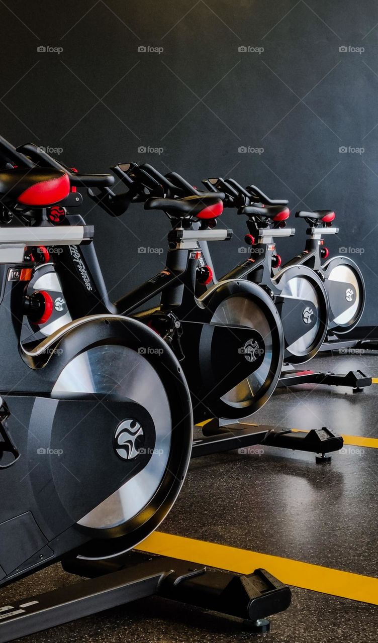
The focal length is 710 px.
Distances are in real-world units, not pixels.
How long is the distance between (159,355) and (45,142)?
376cm

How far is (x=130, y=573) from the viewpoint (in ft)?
6.23

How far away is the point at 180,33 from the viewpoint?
5.93 meters

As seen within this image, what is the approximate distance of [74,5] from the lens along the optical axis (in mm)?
5480

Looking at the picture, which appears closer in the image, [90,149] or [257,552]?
[257,552]

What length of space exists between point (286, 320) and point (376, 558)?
2.58m

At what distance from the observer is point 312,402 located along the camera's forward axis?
455cm

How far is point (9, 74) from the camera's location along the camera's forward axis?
5270mm

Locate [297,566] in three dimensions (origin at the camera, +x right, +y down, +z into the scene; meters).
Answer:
(0.33, 0.75, 2.17)

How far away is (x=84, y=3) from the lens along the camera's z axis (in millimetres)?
5516

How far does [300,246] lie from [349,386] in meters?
2.18

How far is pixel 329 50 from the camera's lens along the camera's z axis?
6.66m

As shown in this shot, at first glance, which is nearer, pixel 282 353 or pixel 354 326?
pixel 282 353

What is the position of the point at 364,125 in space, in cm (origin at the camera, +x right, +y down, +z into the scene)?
(169, -189, 683)

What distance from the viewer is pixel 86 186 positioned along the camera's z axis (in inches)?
101

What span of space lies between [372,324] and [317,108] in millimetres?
2152

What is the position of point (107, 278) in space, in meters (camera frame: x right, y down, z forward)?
(-0.65, -0.35, 5.69)

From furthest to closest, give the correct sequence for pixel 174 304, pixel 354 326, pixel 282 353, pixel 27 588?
pixel 354 326 → pixel 282 353 → pixel 174 304 → pixel 27 588

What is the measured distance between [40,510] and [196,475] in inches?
59.0

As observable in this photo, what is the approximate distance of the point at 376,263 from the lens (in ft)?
23.0

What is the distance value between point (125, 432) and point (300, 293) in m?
3.25

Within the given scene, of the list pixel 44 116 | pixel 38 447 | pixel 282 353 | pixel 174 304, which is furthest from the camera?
pixel 44 116

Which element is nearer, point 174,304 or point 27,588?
point 27,588
